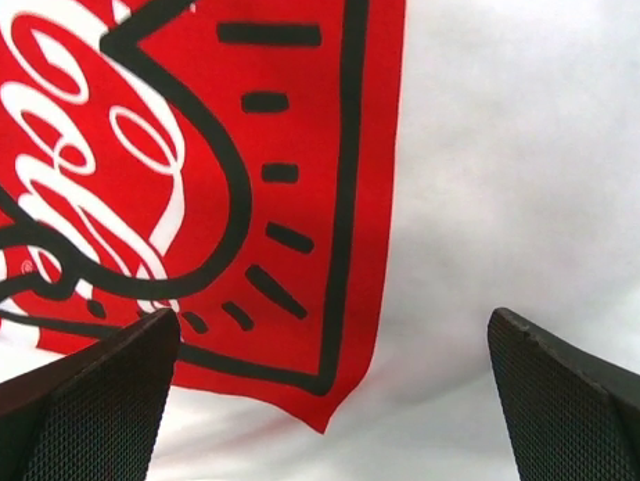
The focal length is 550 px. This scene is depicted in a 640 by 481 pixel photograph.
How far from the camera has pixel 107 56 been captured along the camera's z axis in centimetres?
18.0

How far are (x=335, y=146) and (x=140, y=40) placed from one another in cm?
7.2

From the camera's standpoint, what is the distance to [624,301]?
15.6 centimetres

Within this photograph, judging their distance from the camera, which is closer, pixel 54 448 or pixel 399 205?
pixel 54 448

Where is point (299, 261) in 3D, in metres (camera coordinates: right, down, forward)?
(-0.007, 0.007, 0.182)

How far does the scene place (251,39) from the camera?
16.5 centimetres

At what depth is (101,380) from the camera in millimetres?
102

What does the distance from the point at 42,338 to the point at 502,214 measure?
0.19m

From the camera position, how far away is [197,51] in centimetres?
17.1

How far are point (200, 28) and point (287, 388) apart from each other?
0.411 ft

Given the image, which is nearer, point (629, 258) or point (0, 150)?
point (629, 258)

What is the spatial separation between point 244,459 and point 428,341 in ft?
0.30

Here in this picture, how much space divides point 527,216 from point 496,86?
3.8 centimetres

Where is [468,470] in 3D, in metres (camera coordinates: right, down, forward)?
(0.052, 0.081, 0.187)

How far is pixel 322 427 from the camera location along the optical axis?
199 mm

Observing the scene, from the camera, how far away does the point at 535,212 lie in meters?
0.16

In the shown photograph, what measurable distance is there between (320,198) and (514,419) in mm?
86

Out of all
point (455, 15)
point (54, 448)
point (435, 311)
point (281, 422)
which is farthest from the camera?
point (281, 422)

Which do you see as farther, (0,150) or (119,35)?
(0,150)

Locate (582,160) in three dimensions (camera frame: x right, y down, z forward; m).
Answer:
(0.073, -0.022, 0.148)

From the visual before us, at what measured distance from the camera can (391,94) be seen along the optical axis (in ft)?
0.52

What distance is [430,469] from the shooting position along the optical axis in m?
0.19

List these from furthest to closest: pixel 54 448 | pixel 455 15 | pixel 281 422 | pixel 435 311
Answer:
1. pixel 281 422
2. pixel 435 311
3. pixel 455 15
4. pixel 54 448
